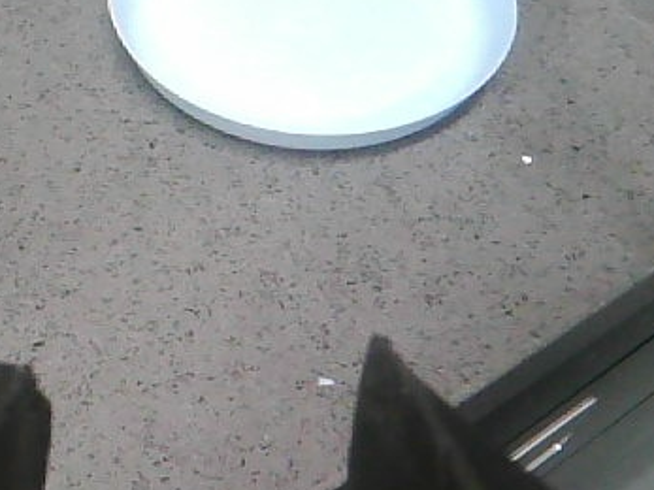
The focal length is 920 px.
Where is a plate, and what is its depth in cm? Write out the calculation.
Position in the image: (306, 10)
Edge pixels: (110, 10), (515, 10)
Size in the image = 515 - 110 = 405 px
Real size ≈ 18.2 cm
Depth = focal length · real size / size in the image = 920 · 18.2 / 405 = 41.3 cm
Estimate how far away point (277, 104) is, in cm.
39.8
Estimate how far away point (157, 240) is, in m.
0.358
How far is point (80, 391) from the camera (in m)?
0.319
